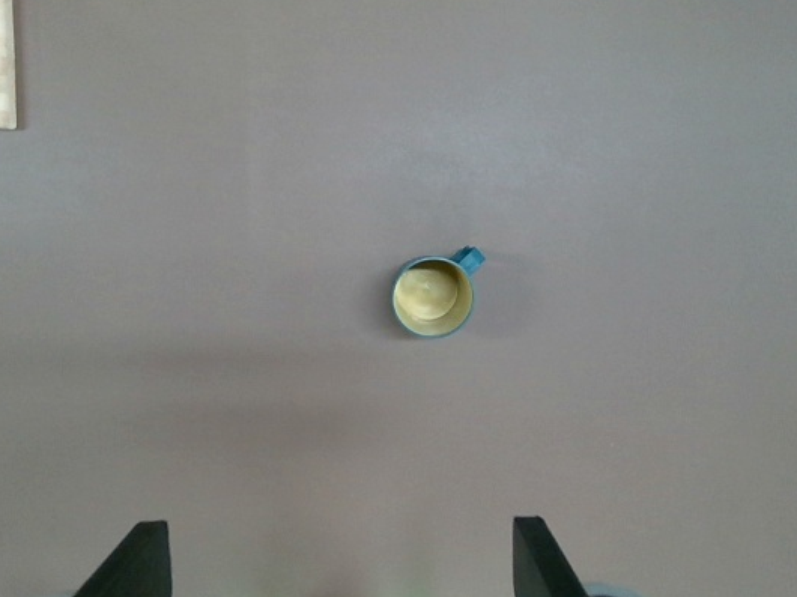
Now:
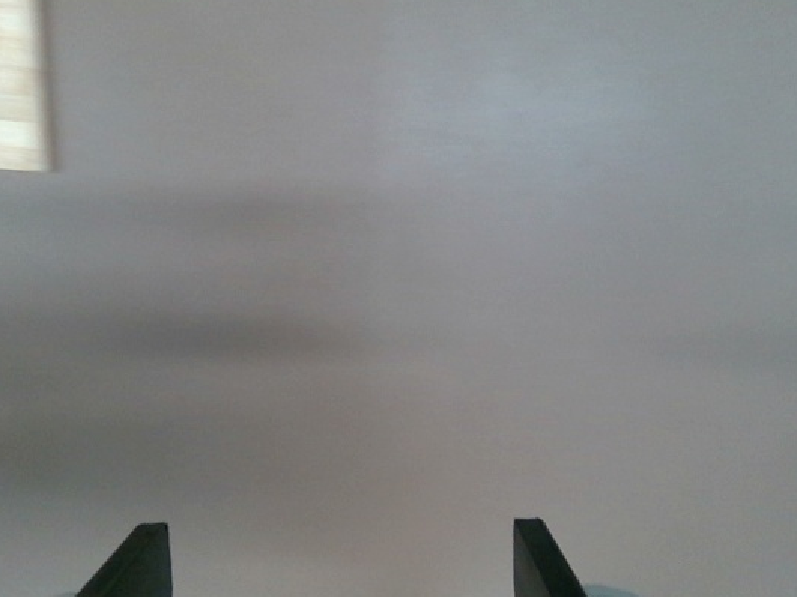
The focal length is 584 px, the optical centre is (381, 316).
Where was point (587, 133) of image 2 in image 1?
[386, 88]
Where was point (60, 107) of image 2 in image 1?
[28, 83]
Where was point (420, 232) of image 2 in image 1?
[276, 162]
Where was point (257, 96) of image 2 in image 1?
[161, 72]
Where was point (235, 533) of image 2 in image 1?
[150, 403]
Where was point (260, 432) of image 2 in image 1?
[168, 318]
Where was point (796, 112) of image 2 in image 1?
[528, 68]
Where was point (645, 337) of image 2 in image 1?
[446, 235]
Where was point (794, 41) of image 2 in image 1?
[519, 22]
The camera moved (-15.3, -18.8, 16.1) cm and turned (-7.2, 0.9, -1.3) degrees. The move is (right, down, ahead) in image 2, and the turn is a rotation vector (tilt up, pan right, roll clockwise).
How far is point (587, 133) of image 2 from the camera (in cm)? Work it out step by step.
In image 1: (386, 88)
Lens distortion: small
Without the rotation = (386, 88) rotated by (7.2, -0.9, 1.3) degrees = (383, -1)
Disparity in x = 383 - 587 = -204 px
Pixels from centre = 383 - 381 = 2 px
Depth = (focal length * move right - pixels from centre * move ahead) / disparity = (584 * (-15.3) - 2 * 16.1) / (-204) = (-8935.2 - 32.2) / (-204) = -8967.4 / (-204) = 44.0 cm
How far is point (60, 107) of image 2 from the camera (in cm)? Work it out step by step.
In image 1: (28, 83)
Lens distortion: small
Without the rotation = (28, 83) rotated by (7.2, -0.9, 1.3) degrees = (-1, -19)
Disparity in y = -19 - 107 = -126 px
Pixels from centre = -19 - 316 = -335 px
Depth = (focal length * move down - pixels from centre * move ahead) / disparity = (584 * (-18.8) - (-335) * 16.1) / (-126) = (-10979.2 - (-5393.5)) / (-126) = -5585.7 / (-126) = 44.3 cm
